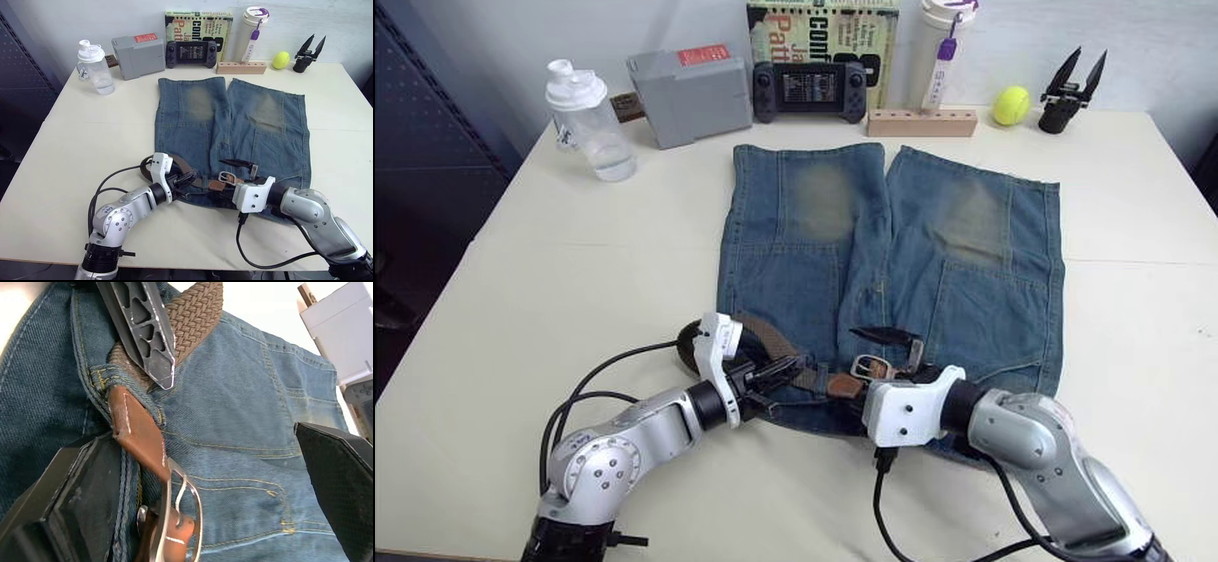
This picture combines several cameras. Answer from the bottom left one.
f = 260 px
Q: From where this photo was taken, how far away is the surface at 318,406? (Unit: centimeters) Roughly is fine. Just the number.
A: 39
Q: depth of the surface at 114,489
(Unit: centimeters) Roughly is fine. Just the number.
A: 9
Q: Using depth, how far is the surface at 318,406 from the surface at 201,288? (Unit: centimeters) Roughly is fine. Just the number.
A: 32
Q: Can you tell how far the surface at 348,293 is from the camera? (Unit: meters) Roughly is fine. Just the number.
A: 0.50
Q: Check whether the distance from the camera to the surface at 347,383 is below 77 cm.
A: Yes
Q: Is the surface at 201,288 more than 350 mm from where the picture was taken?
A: No
